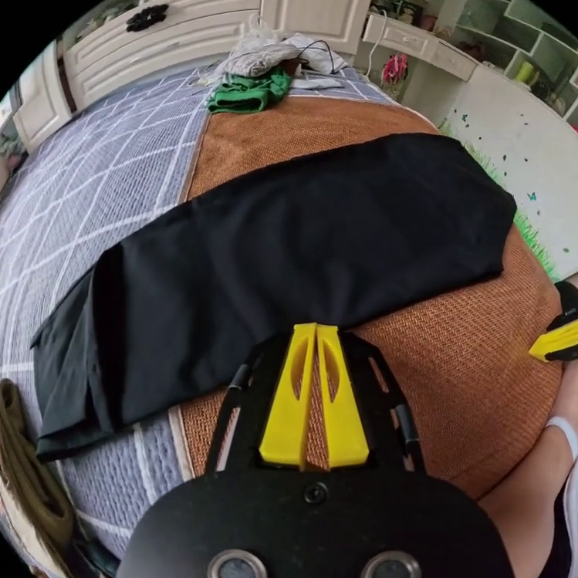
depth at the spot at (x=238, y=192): 32.3 cm.
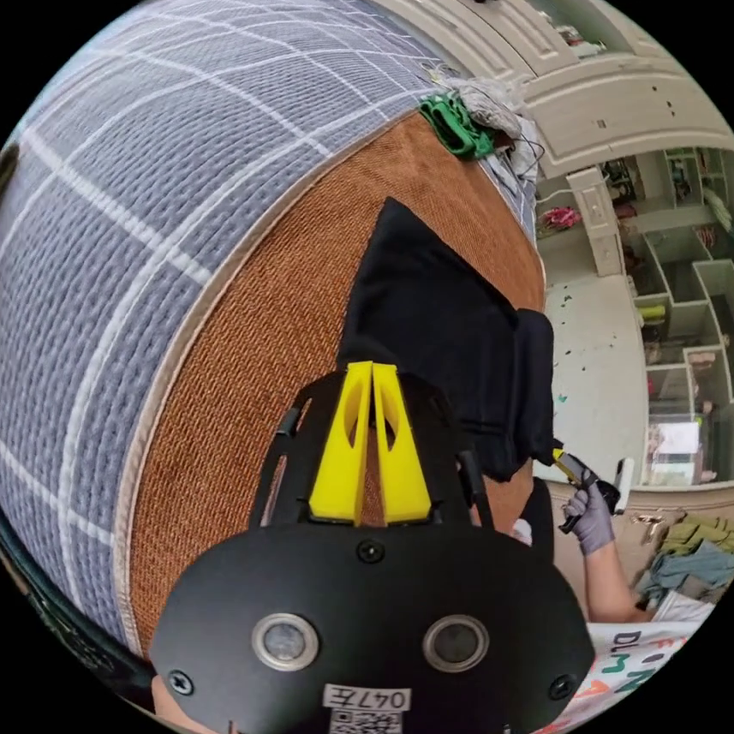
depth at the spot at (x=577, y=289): 150.8 cm.
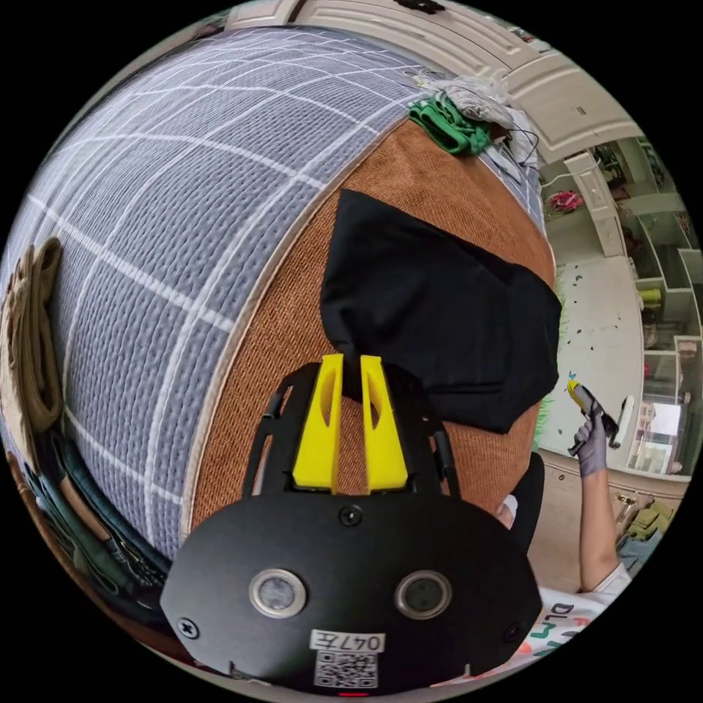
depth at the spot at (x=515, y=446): 39.9 cm.
